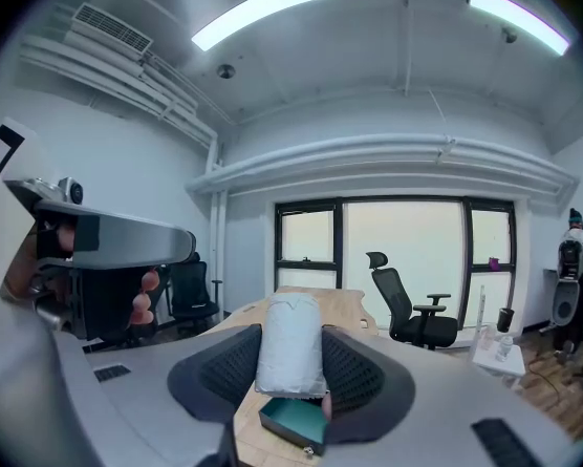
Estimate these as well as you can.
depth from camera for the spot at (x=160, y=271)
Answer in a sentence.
By my estimate, the spot at (x=160, y=271) is 1.22 meters from the camera.
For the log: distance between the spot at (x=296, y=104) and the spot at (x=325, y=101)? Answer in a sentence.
The segment joining the spot at (x=296, y=104) and the spot at (x=325, y=101) has a length of 0.42 meters.
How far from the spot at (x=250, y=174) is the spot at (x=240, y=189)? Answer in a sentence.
Measured point to point, the spot at (x=240, y=189) and the spot at (x=250, y=174) are 0.57 meters apart.
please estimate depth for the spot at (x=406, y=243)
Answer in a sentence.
From the viewpoint of this photo, the spot at (x=406, y=243) is 1.74 meters away.
